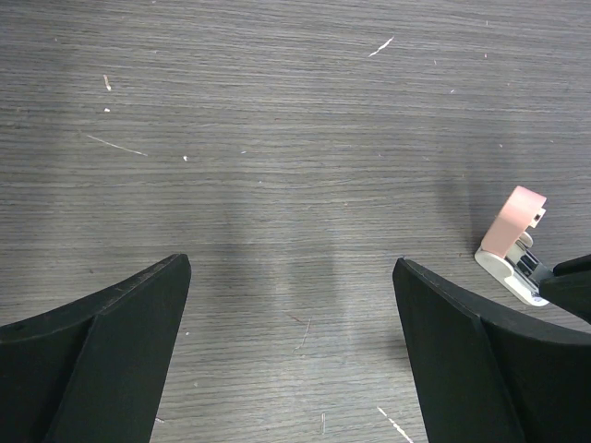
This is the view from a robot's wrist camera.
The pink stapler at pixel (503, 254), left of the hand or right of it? right
